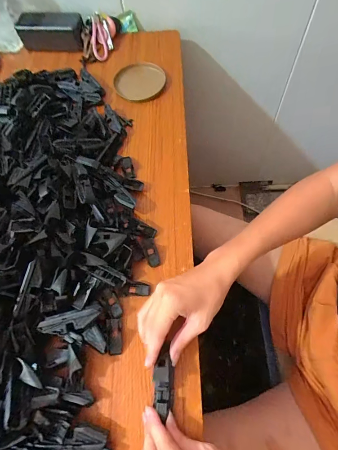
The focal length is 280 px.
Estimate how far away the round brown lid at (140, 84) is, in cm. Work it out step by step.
Endpoints: (113, 82), (166, 82)
Actual span ~ 9.8 cm
Apparent span = 166 - 113 = 53 px
Depth = focal length * actual span / apparent span = 280 * 9.8 / 53 = 51.8 cm
